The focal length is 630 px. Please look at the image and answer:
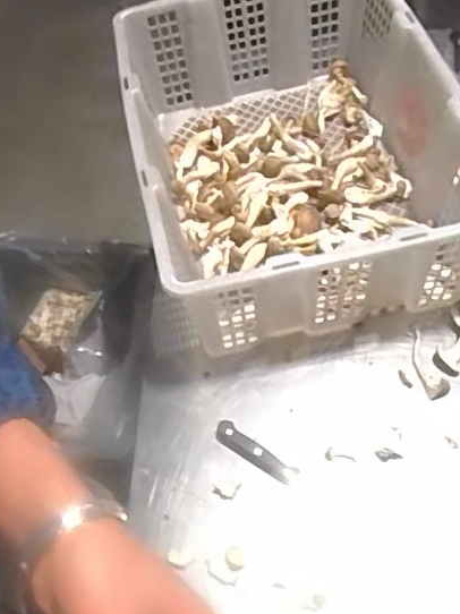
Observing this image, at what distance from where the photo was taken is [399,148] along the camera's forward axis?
86.4cm

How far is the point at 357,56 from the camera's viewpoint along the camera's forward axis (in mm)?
947

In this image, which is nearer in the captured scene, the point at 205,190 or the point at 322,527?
the point at 322,527

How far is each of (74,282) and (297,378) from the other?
616 millimetres

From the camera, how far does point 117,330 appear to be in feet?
3.80

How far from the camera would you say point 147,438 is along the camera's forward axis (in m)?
0.70

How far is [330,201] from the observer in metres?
0.81

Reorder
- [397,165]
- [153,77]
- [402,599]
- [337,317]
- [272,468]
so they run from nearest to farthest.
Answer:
[402,599] < [272,468] < [337,317] < [397,165] < [153,77]

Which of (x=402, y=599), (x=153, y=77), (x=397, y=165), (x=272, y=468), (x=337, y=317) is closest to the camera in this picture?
(x=402, y=599)

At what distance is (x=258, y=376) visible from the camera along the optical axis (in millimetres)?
708

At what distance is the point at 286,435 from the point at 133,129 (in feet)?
1.29

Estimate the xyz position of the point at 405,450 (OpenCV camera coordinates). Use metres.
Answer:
(0.178, 0.146, 0.647)

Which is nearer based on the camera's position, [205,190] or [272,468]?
[272,468]

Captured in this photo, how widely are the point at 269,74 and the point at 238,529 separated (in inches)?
26.91

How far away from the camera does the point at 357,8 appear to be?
2.970ft

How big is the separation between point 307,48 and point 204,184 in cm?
28.8

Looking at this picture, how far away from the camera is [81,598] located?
0.29 m

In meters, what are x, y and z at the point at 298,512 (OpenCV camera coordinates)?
(0.067, 0.200, 0.616)

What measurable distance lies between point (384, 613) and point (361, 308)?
312mm

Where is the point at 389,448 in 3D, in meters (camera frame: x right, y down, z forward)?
(0.162, 0.144, 0.649)

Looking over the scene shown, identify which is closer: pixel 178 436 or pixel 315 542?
pixel 315 542

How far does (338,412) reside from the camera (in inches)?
26.51

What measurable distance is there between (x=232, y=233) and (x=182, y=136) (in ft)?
0.86
